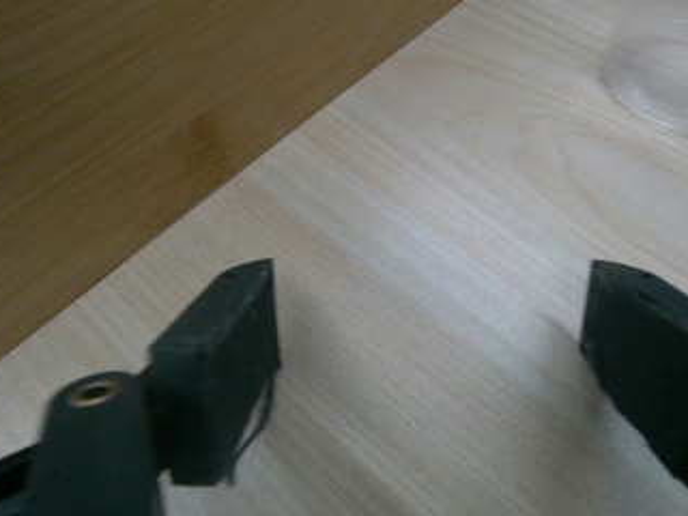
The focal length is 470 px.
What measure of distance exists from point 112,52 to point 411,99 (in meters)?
0.09

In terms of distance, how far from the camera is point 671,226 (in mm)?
114

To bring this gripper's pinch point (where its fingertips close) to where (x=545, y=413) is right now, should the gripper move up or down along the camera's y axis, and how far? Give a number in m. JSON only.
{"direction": "down", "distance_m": 0.024}

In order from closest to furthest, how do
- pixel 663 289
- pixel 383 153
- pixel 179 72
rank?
pixel 663 289 → pixel 179 72 → pixel 383 153

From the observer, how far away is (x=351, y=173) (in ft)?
0.43

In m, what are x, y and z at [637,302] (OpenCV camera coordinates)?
(0.048, 0.007, 0.071)

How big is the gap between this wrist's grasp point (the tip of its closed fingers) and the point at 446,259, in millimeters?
11

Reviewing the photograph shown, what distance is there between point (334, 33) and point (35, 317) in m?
0.10

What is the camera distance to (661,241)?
11.2 cm

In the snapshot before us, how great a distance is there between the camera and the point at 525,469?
0.294 feet

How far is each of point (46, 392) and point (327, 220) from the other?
0.245 ft

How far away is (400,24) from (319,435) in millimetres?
126

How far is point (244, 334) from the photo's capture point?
7.6 centimetres

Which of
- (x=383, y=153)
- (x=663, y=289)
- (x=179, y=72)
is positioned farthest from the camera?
(x=383, y=153)

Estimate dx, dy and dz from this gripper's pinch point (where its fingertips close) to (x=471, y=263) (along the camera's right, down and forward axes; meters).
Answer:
(0.013, -0.007, 0.004)

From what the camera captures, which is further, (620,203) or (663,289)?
(620,203)

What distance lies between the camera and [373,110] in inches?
5.64

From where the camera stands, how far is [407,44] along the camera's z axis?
158 mm

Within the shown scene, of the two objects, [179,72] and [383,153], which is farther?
[383,153]

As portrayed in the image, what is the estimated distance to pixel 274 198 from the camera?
0.13 meters

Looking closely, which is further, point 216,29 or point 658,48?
point 658,48

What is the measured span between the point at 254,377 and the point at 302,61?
0.285 ft

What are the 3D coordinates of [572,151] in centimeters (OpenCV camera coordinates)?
(6.6, -3.1, 12.9)

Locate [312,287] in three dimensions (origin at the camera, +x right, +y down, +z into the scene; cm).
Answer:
(-0.7, 0.7, 11.5)

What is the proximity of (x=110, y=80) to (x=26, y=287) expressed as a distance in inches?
1.91

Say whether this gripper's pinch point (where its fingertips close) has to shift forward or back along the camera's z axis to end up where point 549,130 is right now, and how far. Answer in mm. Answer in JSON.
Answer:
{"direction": "forward", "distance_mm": 23}

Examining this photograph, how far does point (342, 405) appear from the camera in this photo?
0.330 ft
